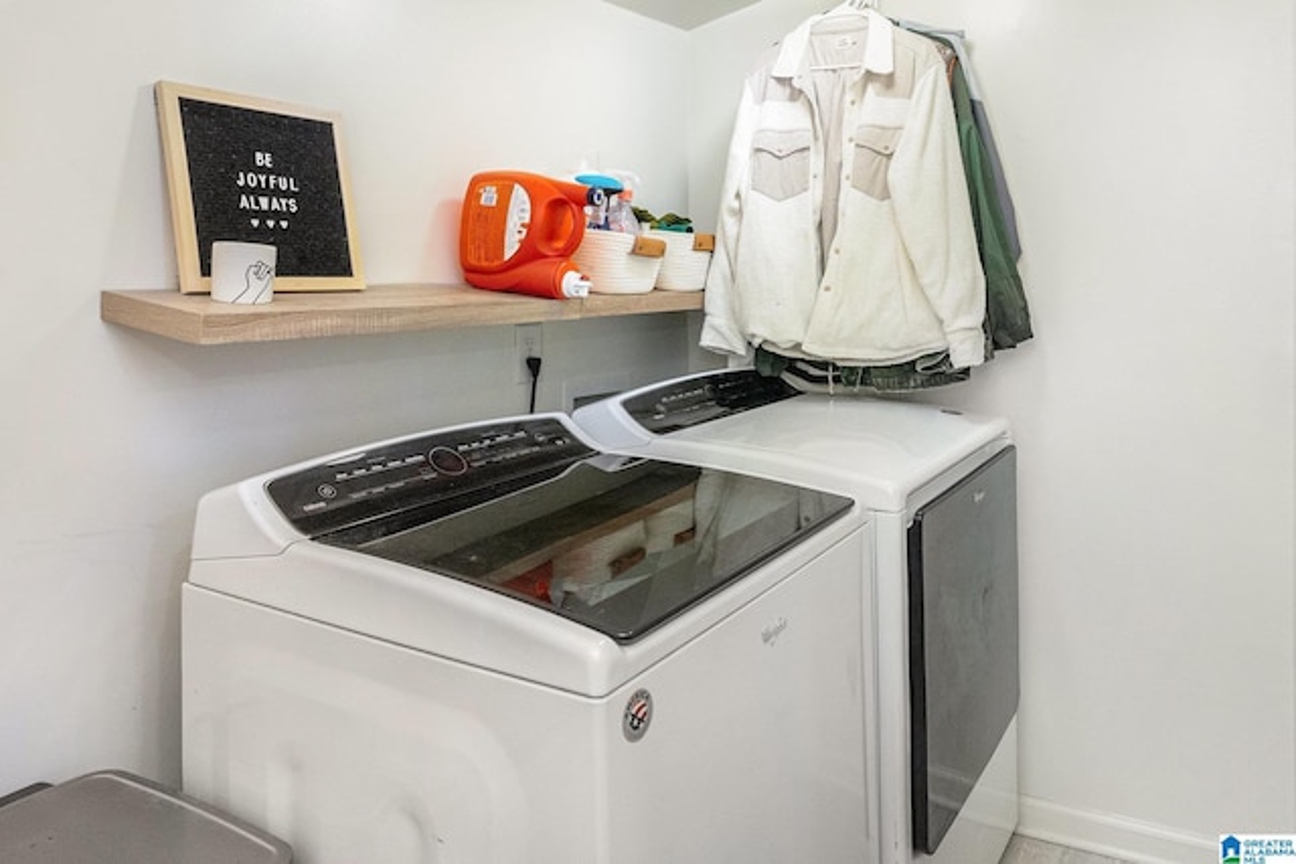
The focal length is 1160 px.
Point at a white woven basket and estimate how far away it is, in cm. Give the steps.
Location: (618, 262)
Edges: (572, 257), (661, 268)
Size in pixels = √((661 - 572)² + (268 - 257)²) = 90 px
True size ≈ 18.0 cm
Distance from the camera = focal length × true size / size in pixels = 1160 × 18.0 / 90 = 232.0 cm
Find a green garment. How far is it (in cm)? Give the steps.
Location: (991, 227)
Edges: (942, 41), (1015, 344)
Size in pixels = √((1015 - 942)² + (344 - 41)²) = 312 px
True size ≈ 67.1 cm
Distance from the camera = focal length × true size / size in pixels = 1160 × 67.1 / 312 = 249.5 cm
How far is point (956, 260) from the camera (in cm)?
243.6
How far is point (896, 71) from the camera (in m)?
2.496
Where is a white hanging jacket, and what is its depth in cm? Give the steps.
Location: (847, 205)
Edges: (847, 15), (847, 359)
Size in pixels = 359 - 15 = 344 px
True size ≈ 75.1 cm
Distance from the camera = focal length × true size / size in pixels = 1160 × 75.1 / 344 = 253.2 cm
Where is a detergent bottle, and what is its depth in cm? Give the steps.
Location: (525, 233)
Edges: (464, 215), (576, 247)
Size in pixels = √((576 - 464)² + (247 - 215)²) = 116 px
True size ≈ 21.9 cm
Distance from the camera = focal length × true size / size in pixels = 1160 × 21.9 / 116 = 219.0 cm
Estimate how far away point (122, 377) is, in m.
1.840
